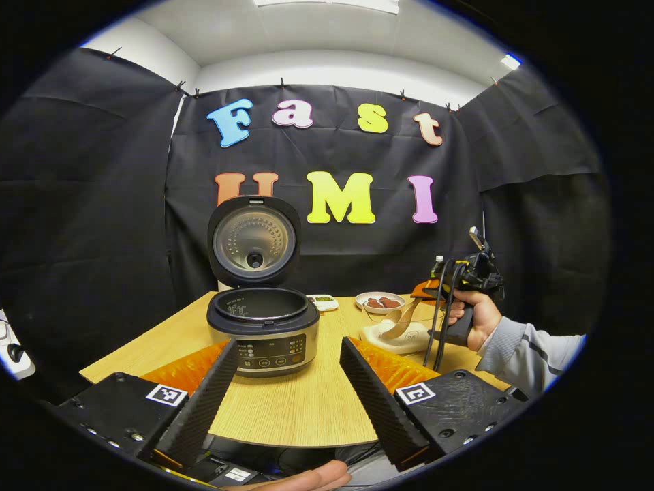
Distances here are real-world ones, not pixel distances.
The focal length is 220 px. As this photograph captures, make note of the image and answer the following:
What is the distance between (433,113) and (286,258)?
145.1cm

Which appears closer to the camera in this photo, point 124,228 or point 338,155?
point 124,228

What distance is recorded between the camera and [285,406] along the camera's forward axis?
0.260 meters

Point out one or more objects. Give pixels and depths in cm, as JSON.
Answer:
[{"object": "rice cooker", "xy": [262, 331], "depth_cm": 31.7}, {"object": "spoon", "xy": [398, 324], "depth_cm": 44.1}, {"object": "wooden table", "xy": [303, 408], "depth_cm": 26.1}]

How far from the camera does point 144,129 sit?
59.9 centimetres

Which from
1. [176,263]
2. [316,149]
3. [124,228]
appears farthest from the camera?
[316,149]

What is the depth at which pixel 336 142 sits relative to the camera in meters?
1.034

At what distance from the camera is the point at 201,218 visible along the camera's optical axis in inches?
35.77

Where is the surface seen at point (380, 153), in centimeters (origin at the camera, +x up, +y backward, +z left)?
(57.0, -107.4, -31.1)

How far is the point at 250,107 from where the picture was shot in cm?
92.3

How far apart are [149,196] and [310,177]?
2.626 ft

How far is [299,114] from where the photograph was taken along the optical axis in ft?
3.214

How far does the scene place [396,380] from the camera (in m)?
0.089

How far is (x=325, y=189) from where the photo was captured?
1051mm

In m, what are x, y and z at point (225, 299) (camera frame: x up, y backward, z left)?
(-0.137, -0.425, 0.220)

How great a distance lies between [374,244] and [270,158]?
2.362 ft

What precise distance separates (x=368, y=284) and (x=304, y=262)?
1.172ft

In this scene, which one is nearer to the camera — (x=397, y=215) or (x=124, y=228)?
(x=124, y=228)
